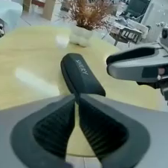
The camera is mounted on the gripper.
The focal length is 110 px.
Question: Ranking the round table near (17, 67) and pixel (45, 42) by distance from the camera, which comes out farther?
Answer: pixel (45, 42)

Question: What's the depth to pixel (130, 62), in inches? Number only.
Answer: 6.4

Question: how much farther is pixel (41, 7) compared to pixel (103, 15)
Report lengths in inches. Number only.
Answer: 91.9

